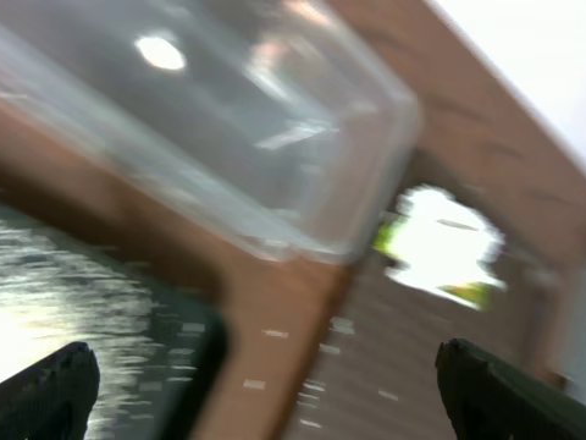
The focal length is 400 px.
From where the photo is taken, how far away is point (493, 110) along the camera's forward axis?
496 millimetres

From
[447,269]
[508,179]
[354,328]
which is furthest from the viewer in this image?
[508,179]

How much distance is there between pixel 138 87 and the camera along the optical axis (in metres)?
0.279

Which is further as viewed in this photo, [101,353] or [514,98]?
[514,98]

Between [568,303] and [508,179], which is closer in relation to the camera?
[508,179]

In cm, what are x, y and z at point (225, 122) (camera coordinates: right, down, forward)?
(-5.4, -7.7, 31.1)

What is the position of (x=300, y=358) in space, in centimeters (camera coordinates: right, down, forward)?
(0.6, 12.2, 34.9)

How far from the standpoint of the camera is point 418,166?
42.0 centimetres

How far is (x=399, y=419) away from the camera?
401 mm

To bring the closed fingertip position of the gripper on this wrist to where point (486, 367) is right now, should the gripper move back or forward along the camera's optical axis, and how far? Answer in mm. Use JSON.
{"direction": "back", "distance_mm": 17}

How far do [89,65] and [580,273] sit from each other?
25.42 inches

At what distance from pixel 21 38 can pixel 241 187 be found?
17.9cm

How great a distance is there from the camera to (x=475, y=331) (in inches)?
18.22

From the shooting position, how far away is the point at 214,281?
1.016 ft

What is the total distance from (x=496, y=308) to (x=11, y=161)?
0.505m

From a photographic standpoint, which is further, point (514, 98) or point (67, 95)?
point (514, 98)

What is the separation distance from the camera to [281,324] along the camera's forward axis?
34.0cm

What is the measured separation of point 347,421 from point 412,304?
12.9cm

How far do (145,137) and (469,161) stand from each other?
36.2cm

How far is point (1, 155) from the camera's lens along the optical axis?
238mm

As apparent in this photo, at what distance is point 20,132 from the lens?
24.4 centimetres

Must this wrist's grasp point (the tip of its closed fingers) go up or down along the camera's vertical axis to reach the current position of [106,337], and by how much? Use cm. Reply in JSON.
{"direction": "down", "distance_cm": 4.8}

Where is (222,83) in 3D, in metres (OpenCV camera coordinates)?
(-0.056, -0.108, 0.310)

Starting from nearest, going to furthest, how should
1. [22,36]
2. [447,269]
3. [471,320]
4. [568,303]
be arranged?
[22,36], [447,269], [471,320], [568,303]

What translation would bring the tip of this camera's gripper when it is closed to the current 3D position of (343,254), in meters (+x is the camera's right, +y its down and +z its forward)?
(0.039, -0.012, 0.153)

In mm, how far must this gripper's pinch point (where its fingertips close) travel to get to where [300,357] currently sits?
269

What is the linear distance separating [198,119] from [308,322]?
196 mm
